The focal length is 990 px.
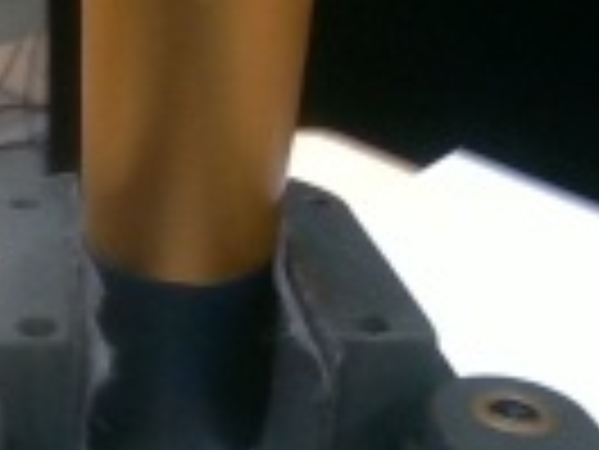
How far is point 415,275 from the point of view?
486 mm

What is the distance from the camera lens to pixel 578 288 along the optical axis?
0.50m

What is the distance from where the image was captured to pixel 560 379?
43.6cm

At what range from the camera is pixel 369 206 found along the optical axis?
0.54m

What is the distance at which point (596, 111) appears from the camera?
1.06 m

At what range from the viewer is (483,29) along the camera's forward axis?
1.13 m
